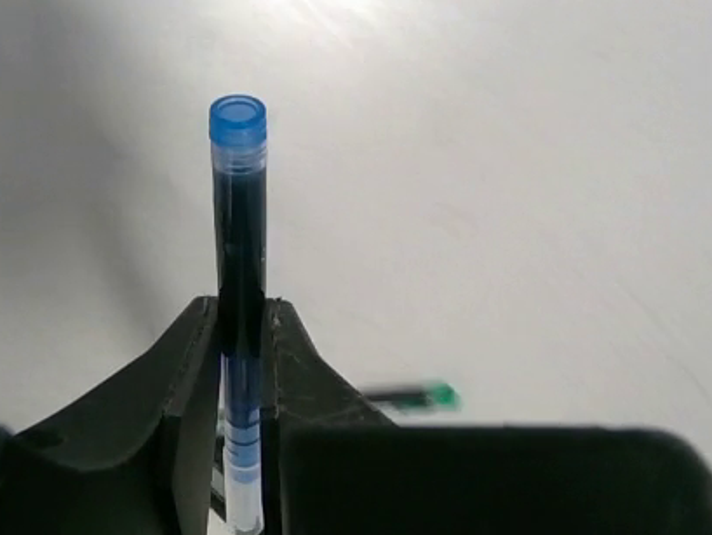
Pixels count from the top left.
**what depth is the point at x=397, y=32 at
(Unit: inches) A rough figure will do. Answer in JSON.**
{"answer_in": 9}

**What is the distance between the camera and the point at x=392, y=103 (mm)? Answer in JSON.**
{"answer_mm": 240}

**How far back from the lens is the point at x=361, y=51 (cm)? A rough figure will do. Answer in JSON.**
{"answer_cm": 23}

